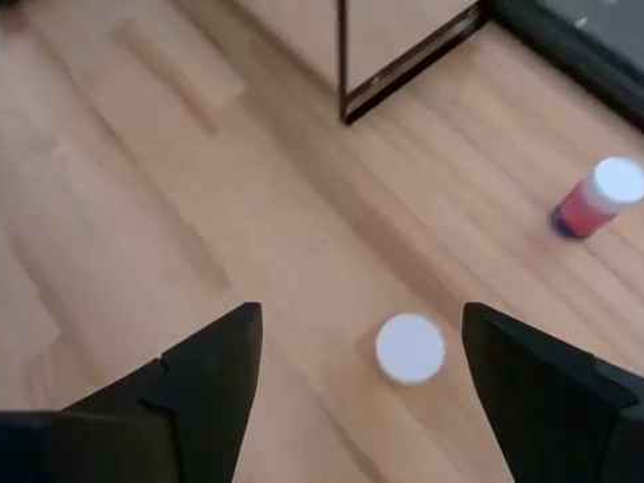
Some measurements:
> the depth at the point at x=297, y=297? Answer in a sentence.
The camera is 14.8 in from the point at x=297, y=297.
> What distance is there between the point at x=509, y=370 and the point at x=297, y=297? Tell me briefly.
11.7 in or so.
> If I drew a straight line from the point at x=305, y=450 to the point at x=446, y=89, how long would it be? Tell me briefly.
approx 14.3 in
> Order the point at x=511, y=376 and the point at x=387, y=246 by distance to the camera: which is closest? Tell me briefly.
The point at x=511, y=376, it seems.
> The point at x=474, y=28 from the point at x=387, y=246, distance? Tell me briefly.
Around 10.5 in.
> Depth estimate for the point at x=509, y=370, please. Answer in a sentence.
Its depth is about 3.3 in.
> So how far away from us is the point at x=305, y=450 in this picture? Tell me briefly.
Looks like 13.0 in.
